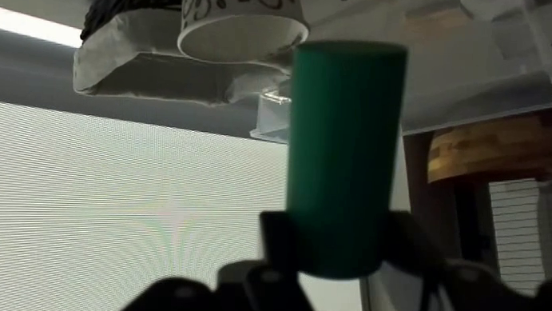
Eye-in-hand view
Q: Estimate the camera's range to the green cylindrical block at pixel (347,73).
[A] 28.0 centimeters
[B] 13.6 centimeters
A: B
Q: width of the green cylindrical block at pixel (347,73)?
[A] 5.1 centimeters
[B] 0.7 centimeters
[C] 1.4 centimeters
[D] 2.6 centimeters
A: D
Q: Compute the real length of the green cylindrical block at pixel (347,73).
[A] 5.9 centimeters
[B] 8.8 centimeters
A: A
